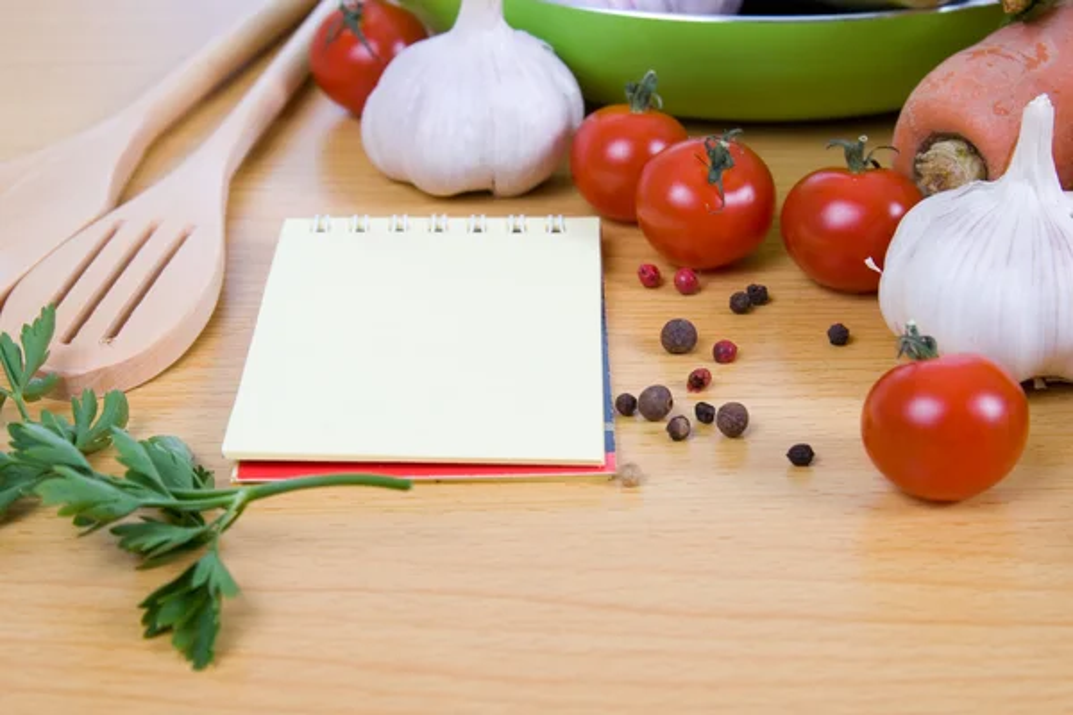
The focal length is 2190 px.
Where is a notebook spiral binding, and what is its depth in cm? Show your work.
Position in the image: (442, 224)
Edge pixels: (313, 222), (566, 224)
Span in the image = sqrt((566 - 313)**2 + (224 - 222)**2) = 253 px
Actual span ~ 6.9 cm
Distance from the camera = focal length * actual span / span in the image = 2190 * 6.9 / 253 = 59.7 cm
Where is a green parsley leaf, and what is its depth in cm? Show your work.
Position in the image: (192, 608)
Edge pixels: (176, 647), (215, 547)
Span in the image = sqrt((215 - 176)**2 + (647 - 547)**2) = 107 px
Actual span ~ 2.2 cm
Distance from the camera = focal length * actual span / span in the image = 2190 * 2.2 / 107 = 45.0 cm
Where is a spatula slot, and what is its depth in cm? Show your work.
Position in the image: (106, 283)
Edge pixels: (61, 344), (154, 222)
Span in the image = sqrt((154 - 61)**2 + (344 - 222)**2) = 153 px
Actual span ~ 3.8 cm
Distance from the camera = focal length * actual span / span in the image = 2190 * 3.8 / 153 = 54.4 cm
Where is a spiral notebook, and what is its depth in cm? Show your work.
Position in the image: (428, 349)
Edge pixels: (245, 367), (603, 331)
Span in the image = sqrt((603 - 245)**2 + (367 - 331)**2) = 360 px
Actual span ~ 8.9 cm
Distance from the camera = focal length * actual span / span in the image = 2190 * 8.9 / 360 = 54.1 cm
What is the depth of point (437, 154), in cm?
60.9
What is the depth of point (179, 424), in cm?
52.4
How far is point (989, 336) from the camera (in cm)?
50.6
